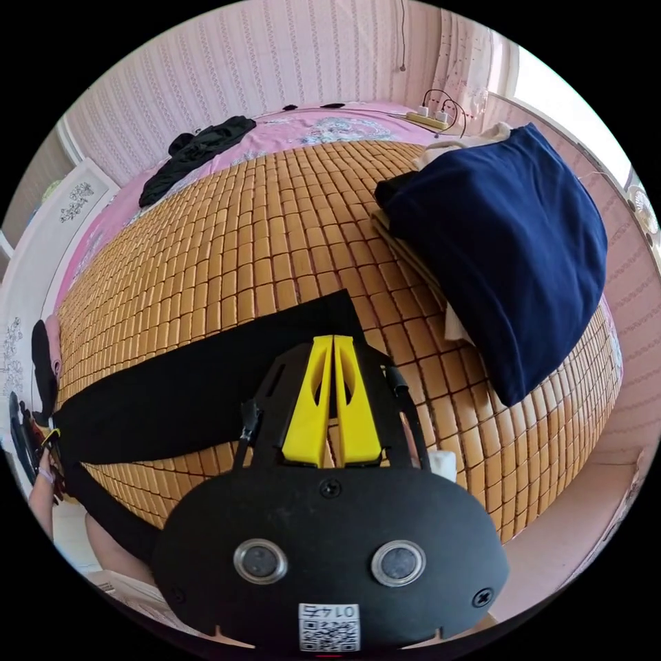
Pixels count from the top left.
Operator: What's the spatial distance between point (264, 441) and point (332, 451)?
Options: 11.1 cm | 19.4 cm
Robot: 11.1 cm
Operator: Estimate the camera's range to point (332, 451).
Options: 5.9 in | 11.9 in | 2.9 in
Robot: 5.9 in
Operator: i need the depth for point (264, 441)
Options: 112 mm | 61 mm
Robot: 61 mm
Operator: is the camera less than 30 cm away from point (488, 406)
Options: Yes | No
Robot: Yes
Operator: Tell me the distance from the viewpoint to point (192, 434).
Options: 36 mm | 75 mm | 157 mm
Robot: 157 mm
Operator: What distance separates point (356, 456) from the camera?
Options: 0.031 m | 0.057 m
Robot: 0.057 m
